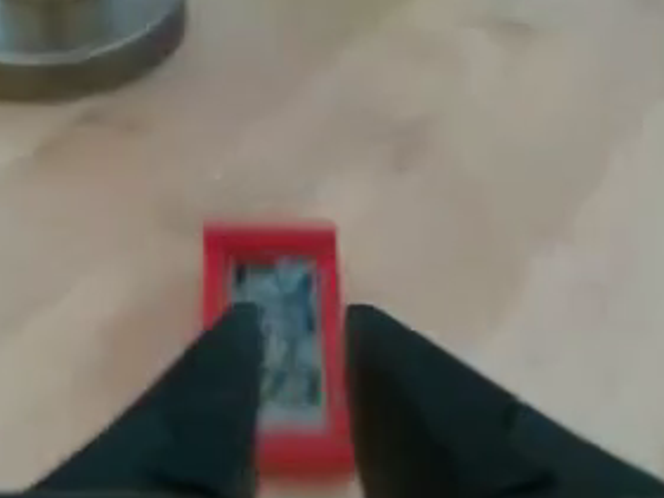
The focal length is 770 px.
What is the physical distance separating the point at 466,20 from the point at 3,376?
0.206m

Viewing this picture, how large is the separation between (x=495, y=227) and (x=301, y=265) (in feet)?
0.204

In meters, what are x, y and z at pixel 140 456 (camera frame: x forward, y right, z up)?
(0.064, -0.016, -0.017)

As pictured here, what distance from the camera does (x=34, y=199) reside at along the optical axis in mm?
212

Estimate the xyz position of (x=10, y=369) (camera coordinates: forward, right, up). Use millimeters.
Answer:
(178, -77, -29)

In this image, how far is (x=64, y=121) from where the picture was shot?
233 millimetres

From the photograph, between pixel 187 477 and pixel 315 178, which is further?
pixel 315 178

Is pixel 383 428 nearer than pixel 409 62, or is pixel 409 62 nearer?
pixel 383 428

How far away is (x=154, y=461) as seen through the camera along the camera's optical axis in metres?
0.063

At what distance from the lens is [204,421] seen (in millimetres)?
71

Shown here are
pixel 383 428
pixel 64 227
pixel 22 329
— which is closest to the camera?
pixel 383 428

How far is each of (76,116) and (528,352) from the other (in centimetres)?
15.0

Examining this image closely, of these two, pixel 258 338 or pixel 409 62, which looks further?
pixel 409 62

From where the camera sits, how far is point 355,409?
9.9cm

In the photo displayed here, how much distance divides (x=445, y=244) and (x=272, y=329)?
0.062 metres

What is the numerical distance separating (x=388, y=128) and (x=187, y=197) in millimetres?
69

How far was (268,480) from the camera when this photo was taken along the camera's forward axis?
17.0 cm

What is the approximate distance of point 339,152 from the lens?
0.238 m

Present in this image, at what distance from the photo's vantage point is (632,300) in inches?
8.42

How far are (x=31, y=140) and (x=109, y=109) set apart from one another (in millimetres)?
27

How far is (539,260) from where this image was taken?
219mm

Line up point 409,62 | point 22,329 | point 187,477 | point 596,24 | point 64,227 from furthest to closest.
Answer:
point 596,24 > point 409,62 > point 64,227 > point 22,329 > point 187,477

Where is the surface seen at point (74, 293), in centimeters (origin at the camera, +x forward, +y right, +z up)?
(19.3, -6.7, -1.2)
